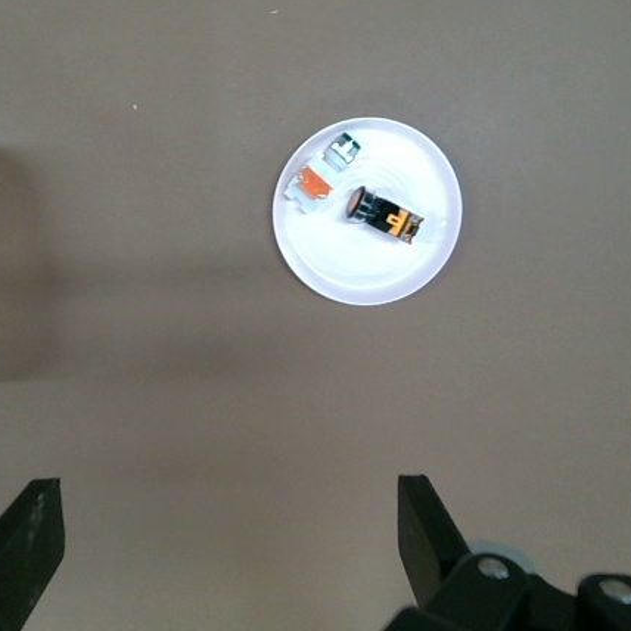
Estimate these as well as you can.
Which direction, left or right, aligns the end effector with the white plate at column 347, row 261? right
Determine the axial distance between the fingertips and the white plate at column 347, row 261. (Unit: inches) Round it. 17
